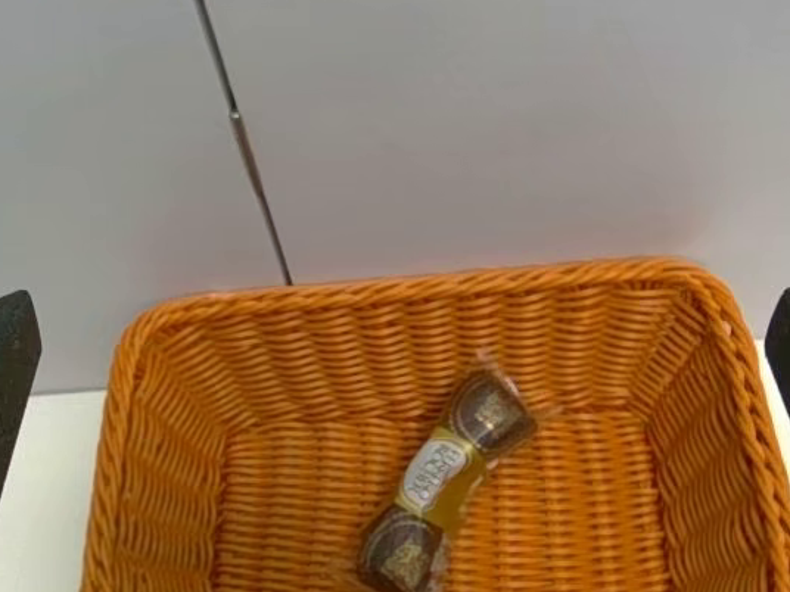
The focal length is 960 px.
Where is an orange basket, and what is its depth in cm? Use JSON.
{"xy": [162, 505], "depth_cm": 46.4}
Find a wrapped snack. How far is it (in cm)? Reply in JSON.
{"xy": [442, 486], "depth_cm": 44.6}
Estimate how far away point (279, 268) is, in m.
0.47
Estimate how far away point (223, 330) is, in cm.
48.2
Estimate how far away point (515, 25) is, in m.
0.35
